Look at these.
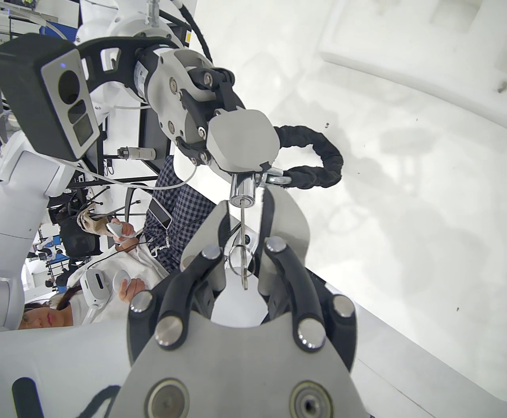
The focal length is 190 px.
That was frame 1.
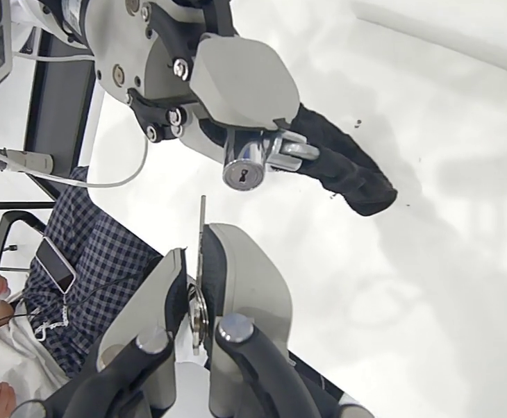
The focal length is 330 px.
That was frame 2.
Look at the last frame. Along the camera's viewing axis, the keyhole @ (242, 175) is 150 millimeters out.
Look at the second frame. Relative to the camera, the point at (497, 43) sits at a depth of 314 millimeters.
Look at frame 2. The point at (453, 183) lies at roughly 362 millimeters from the camera.
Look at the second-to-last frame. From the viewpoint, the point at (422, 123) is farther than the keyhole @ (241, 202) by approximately 131 millimeters.
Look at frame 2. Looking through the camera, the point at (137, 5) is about 166 millimeters away.
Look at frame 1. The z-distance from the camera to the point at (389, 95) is 286 millimeters.
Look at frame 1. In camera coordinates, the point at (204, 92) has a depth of 135 millimeters.
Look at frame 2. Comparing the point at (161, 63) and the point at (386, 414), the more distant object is the point at (386, 414).
